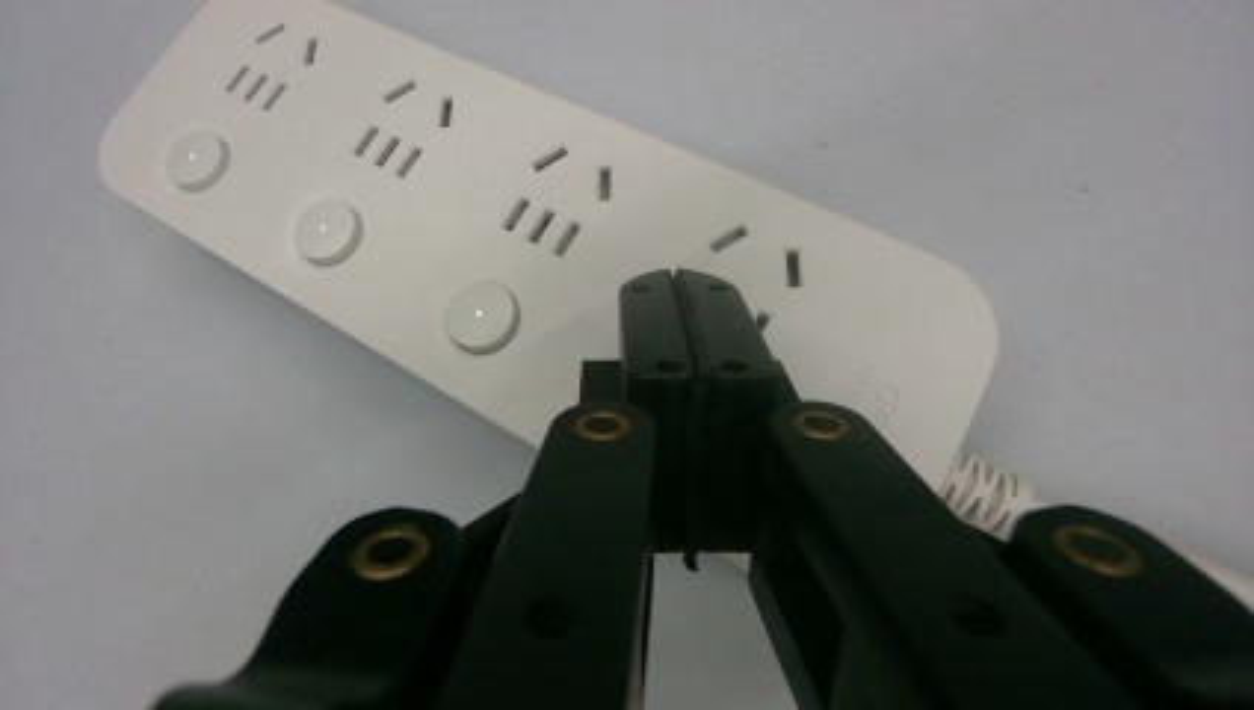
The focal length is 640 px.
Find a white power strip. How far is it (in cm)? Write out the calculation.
Position in the image: (442, 220)
Opposite edges: (520, 439), (646, 136)
Size in the image = √((646 - 520)² + (439 - 136)²) = 328 px
Physical size ≈ 6.7 cm
Depth = focal length · physical size / size in the image = 640 · 6.7 / 328 = 13.1 cm
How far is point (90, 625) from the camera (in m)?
0.153
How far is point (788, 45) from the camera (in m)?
0.170
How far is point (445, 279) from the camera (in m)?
0.131
